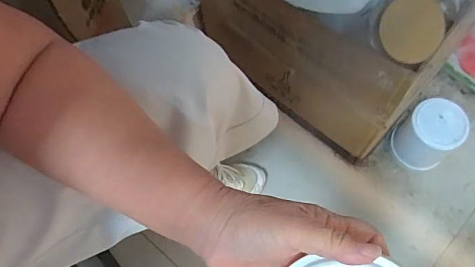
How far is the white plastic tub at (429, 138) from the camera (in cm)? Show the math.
Edges: (396, 160), (460, 106)
True size: about 17.7 cm
Size in pixels = sqrt((460 - 396)^2 + (160 - 106)^2) = 84 px
Focal length: about 400 px
Depth = focal length * true size / size in pixels = 400 * 17.7 / 84 = 84.3 cm
